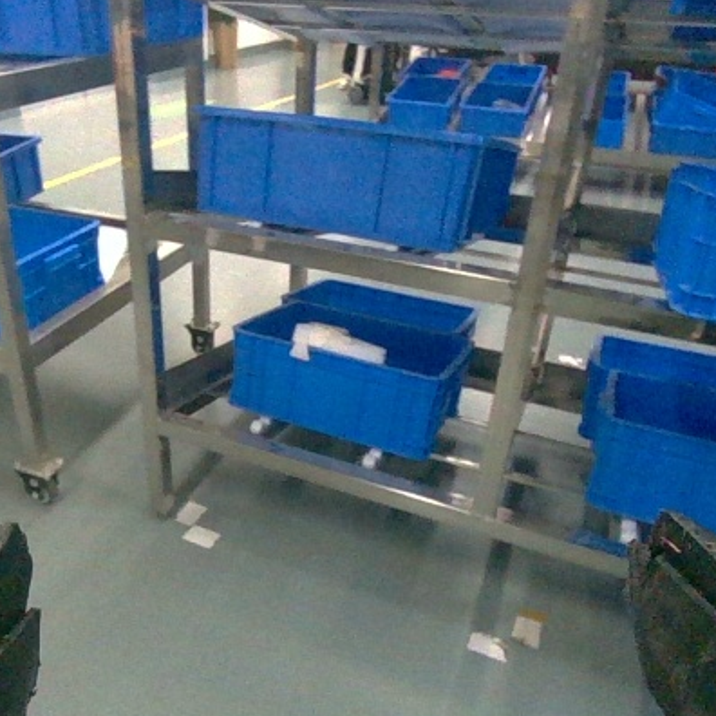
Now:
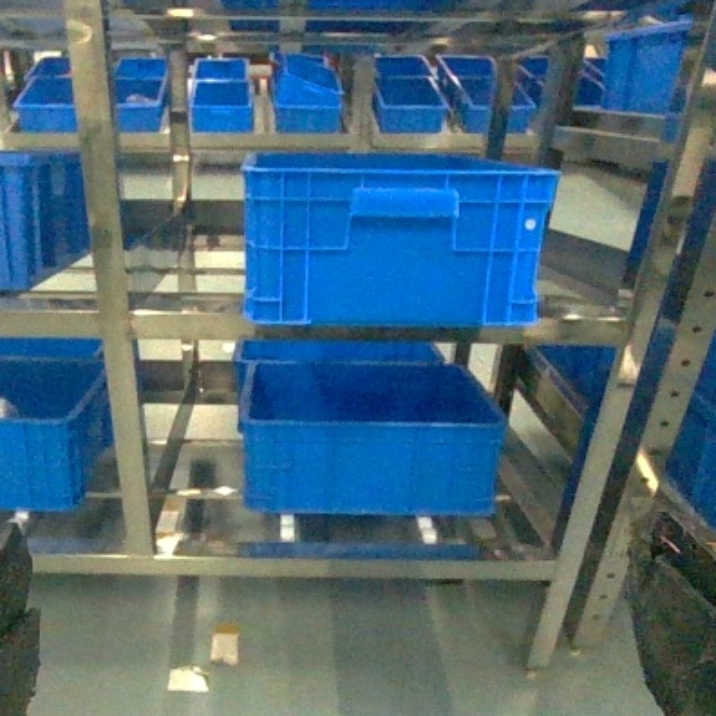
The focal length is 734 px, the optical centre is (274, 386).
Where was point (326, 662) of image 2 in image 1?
[629, 677]
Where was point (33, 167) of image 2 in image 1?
[482, 147]
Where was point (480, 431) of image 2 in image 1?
out of view
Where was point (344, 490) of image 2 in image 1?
[697, 511]
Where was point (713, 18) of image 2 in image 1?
out of view
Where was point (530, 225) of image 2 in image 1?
out of view
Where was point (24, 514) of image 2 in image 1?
[377, 452]
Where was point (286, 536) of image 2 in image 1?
[625, 538]
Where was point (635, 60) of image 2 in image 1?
out of view
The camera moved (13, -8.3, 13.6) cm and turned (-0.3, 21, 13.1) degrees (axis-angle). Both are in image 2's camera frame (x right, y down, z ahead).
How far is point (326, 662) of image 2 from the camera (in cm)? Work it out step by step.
In image 1: (629, 677)
Lens distortion: small
Without the rotation = (629, 677) rotated by (0.3, -21, -13.1) degrees = (386, 592)
Shift in y = 592 - 662 = -70 px
Pixels from centre = 592 - 386 = 206 px
Depth = (focal length · move down - pixels from centre · move ahead) / shift = (734 · (-8.3) - 206 · 13.6) / (-70) = (-6092.2 - 2801.6) / (-70) = -8893.8 / (-70) = 127.1 cm
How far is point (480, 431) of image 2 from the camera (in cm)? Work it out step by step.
In image 1: out of view, so can't triangulate
Depth by eye ≈ 115.0 cm
